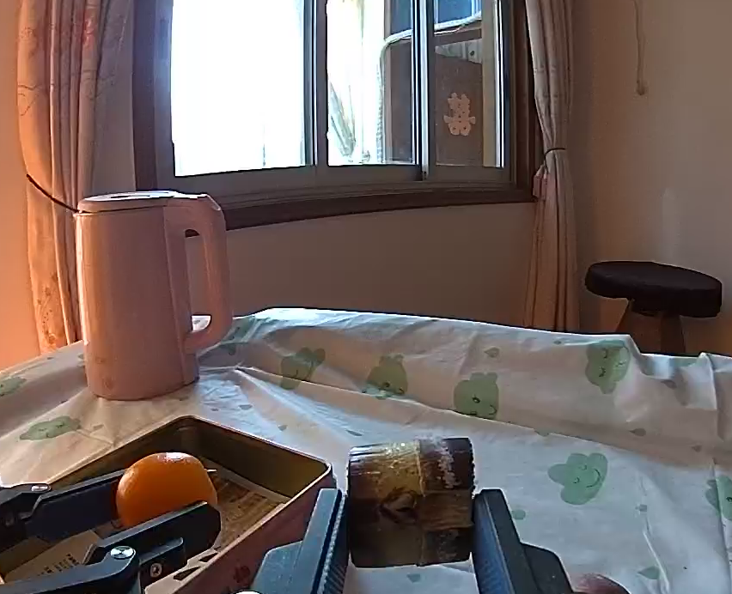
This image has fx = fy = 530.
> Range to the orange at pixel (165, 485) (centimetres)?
about 16.7 cm
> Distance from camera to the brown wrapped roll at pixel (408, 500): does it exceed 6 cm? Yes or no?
yes
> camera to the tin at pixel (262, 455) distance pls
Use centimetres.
about 34.3 cm
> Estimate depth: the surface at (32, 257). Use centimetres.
about 97.7 cm
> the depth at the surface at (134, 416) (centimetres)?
about 47.6 cm
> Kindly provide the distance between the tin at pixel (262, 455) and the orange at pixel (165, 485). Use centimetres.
about 18.1 cm
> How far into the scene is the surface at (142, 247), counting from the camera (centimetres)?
about 50.3 cm
